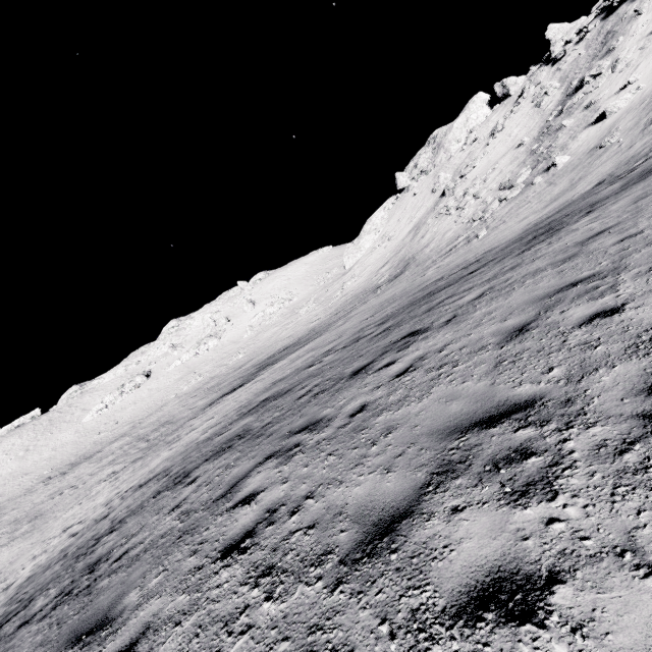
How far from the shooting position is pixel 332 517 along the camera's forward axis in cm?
351

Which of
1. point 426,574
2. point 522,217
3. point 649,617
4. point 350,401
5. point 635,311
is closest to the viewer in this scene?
point 649,617

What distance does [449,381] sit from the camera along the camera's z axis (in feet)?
16.7

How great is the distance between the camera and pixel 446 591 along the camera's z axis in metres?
2.13

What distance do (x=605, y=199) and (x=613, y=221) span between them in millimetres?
4792

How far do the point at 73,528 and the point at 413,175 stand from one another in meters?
62.5

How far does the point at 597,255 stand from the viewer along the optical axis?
23.0 feet

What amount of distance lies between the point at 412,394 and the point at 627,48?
119 feet

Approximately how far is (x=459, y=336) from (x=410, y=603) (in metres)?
5.38

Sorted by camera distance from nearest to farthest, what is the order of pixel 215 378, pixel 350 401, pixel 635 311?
pixel 635 311
pixel 350 401
pixel 215 378

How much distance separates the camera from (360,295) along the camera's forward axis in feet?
130

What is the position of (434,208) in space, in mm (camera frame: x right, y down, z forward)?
(13947, -15126, 41906)

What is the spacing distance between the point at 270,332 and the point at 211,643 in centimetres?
5244

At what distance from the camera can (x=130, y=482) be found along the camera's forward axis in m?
18.0

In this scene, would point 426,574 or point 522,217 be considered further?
point 522,217

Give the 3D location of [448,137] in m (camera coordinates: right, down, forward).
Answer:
(18.78, -28.91, 49.88)

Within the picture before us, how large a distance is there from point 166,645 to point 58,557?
14032 mm

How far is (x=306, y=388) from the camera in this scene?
34.6ft

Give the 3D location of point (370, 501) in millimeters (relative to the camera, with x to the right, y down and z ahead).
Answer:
(460, 1826, 3387)

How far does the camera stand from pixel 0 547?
2683 cm

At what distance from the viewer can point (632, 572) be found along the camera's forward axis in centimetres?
172

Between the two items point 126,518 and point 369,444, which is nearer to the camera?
point 369,444
